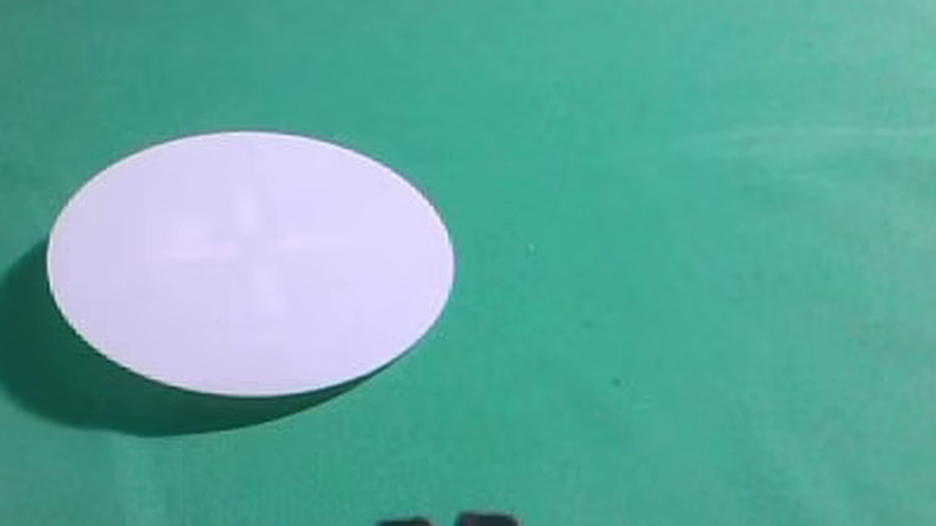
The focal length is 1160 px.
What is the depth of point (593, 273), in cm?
34.4
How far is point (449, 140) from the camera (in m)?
0.402
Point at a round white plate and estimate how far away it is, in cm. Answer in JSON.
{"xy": [252, 266], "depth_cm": 34.2}
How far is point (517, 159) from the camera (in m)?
0.391
